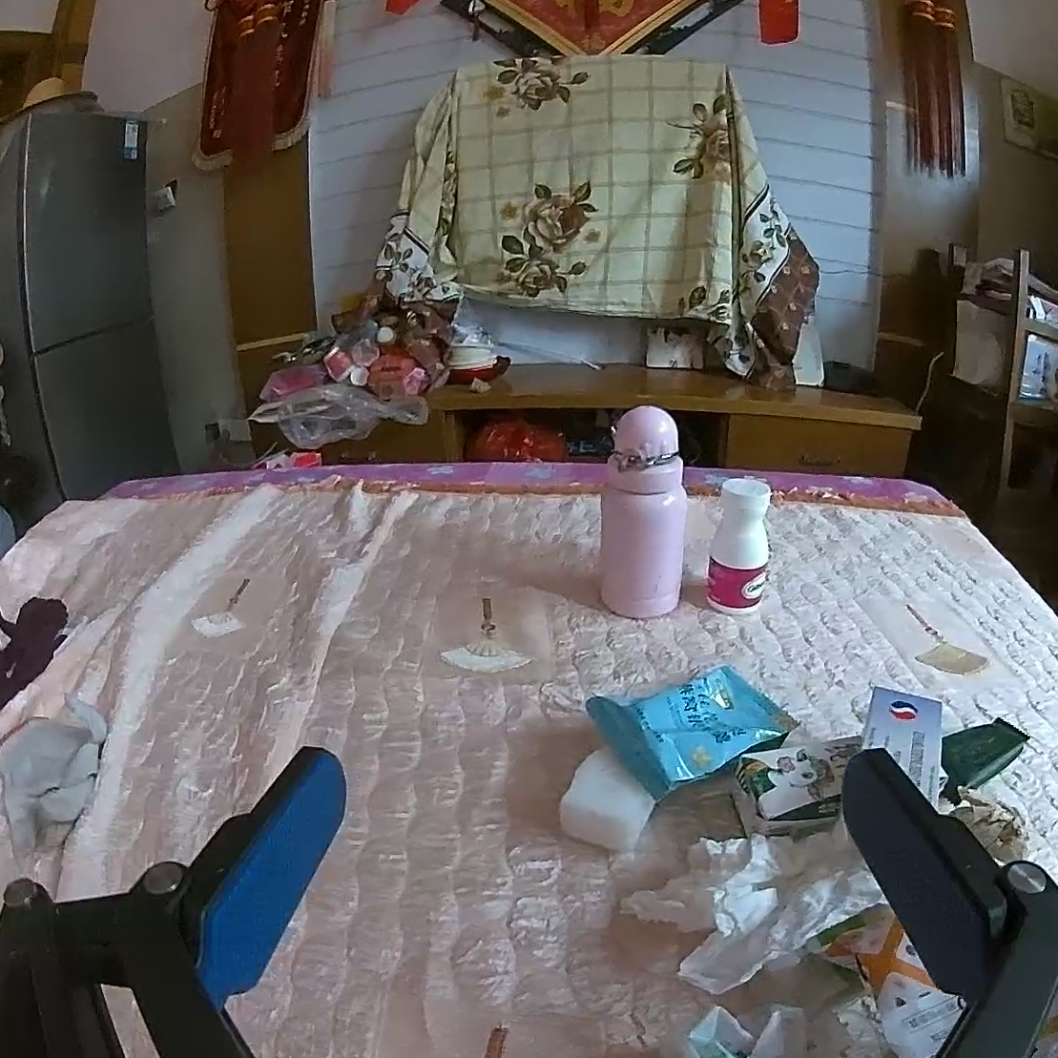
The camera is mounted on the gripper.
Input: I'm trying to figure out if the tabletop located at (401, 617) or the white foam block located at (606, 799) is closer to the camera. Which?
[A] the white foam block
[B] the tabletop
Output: A
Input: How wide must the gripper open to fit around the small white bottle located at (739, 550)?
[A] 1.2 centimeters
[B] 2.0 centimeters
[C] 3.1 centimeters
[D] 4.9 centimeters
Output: D
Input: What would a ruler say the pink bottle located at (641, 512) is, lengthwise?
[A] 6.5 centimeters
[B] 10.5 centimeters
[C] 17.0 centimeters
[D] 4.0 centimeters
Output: C
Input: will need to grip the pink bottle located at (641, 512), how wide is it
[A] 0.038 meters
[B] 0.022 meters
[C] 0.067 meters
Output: C
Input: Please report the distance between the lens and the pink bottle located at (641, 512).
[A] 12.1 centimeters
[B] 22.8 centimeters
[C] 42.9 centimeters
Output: C
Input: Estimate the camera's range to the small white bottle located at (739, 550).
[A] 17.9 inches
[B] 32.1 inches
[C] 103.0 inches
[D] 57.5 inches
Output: A
